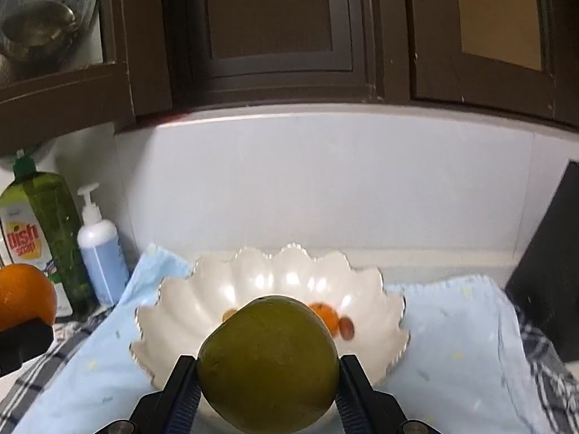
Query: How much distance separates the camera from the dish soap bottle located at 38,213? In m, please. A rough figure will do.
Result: 0.38 meters
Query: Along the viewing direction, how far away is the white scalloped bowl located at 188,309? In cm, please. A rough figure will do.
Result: 42 centimeters
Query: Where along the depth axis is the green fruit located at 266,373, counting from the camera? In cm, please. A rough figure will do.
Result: 9 centimeters
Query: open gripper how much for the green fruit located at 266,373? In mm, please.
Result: 43 millimeters
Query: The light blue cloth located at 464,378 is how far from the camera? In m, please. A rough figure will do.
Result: 0.32 meters
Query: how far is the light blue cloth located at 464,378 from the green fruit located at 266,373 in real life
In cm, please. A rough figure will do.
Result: 32 centimeters
